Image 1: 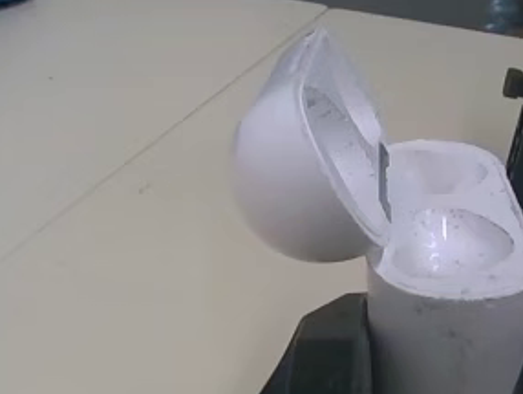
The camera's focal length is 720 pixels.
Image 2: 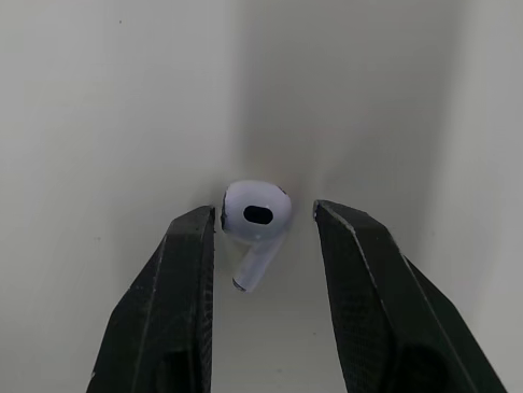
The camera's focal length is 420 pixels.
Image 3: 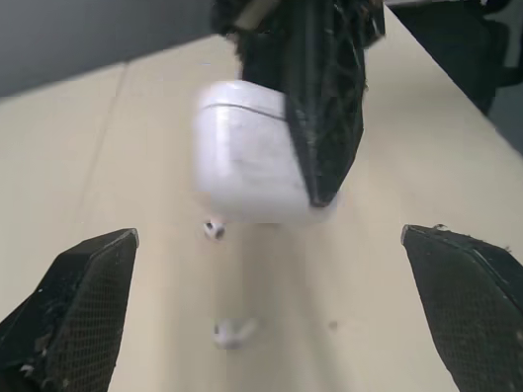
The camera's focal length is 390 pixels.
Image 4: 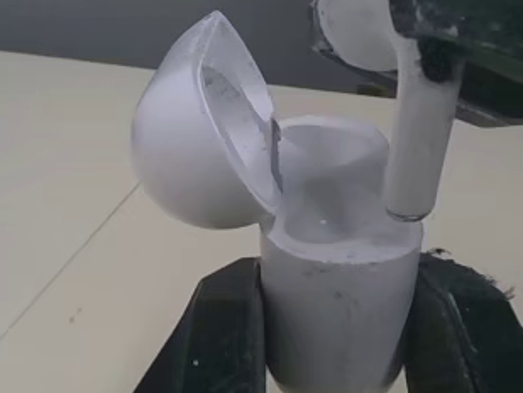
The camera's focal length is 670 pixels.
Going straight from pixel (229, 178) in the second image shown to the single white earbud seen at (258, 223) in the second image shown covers 13 mm.
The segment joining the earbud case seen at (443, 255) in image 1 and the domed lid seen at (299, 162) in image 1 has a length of 19 mm.
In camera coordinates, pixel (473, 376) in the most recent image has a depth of 64 mm.
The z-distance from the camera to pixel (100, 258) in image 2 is 105 mm.
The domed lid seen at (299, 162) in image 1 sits 77 mm from the camera.
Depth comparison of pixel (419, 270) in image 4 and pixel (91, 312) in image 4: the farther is pixel (91, 312) in image 4.
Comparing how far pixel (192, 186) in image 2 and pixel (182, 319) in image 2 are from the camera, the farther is pixel (192, 186) in image 2.
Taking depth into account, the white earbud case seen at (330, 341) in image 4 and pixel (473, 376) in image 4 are 20 mm apart.
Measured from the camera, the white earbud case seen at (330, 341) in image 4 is 79 mm away.
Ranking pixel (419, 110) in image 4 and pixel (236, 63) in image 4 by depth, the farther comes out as pixel (236, 63) in image 4.
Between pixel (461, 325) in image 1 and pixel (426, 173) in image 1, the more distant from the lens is pixel (426, 173) in image 1.
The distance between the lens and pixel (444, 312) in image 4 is 72 mm.
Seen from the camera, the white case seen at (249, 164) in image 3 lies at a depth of 106 mm.
